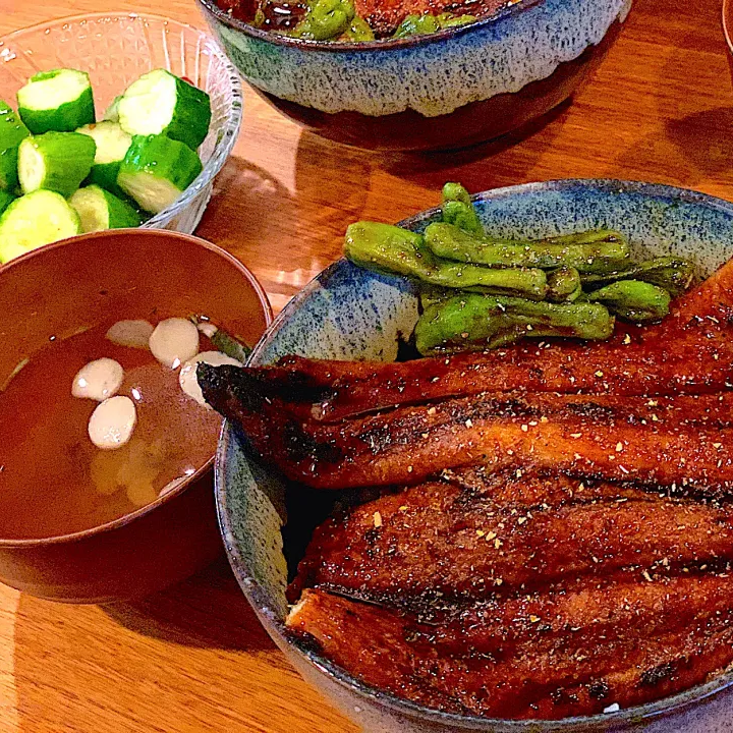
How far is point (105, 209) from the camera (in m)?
0.424
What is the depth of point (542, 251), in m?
0.306
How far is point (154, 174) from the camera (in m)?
0.417
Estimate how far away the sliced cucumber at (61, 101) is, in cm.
45.0
